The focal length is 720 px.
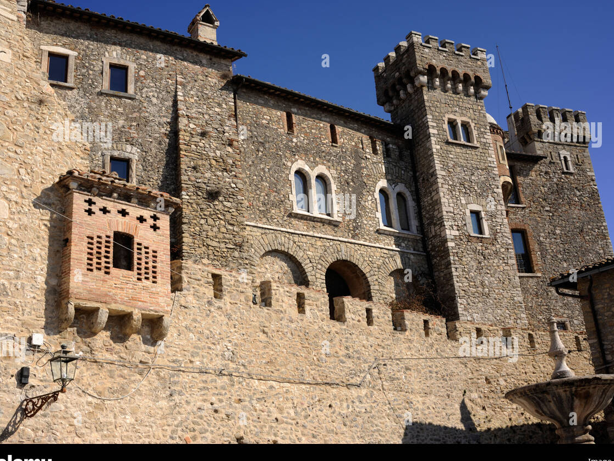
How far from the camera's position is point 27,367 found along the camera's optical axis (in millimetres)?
13661

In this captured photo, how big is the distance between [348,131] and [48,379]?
17015 mm

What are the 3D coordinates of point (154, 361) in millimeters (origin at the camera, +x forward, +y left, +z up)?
(15743, 3309, -2828)

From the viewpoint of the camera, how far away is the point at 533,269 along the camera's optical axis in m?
31.9

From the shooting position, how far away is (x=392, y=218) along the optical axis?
27952mm

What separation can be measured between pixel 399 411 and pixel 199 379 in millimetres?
6819

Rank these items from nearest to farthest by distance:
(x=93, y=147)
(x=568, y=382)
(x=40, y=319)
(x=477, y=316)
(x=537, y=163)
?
(x=40, y=319)
(x=568, y=382)
(x=93, y=147)
(x=477, y=316)
(x=537, y=163)

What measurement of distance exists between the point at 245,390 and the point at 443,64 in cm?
1827

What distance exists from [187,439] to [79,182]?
5.97 meters

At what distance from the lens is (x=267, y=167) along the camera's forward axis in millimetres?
25171

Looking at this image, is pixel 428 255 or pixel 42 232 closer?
pixel 42 232

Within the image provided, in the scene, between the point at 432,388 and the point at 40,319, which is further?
the point at 432,388

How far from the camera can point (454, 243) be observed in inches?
1072

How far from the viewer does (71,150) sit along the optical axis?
54.1 feet

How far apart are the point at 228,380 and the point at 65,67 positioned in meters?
11.2

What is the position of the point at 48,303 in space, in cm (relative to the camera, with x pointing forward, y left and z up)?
(1454, 516, -145)

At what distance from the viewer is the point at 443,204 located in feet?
90.9

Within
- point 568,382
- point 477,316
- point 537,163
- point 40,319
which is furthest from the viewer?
point 537,163

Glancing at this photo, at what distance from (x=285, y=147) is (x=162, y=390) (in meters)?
12.4

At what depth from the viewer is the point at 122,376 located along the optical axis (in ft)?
49.2

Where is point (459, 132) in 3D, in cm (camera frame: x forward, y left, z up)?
(2978, -634, 406)

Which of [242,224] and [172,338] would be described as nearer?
[172,338]

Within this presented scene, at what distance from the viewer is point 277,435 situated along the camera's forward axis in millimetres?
17401
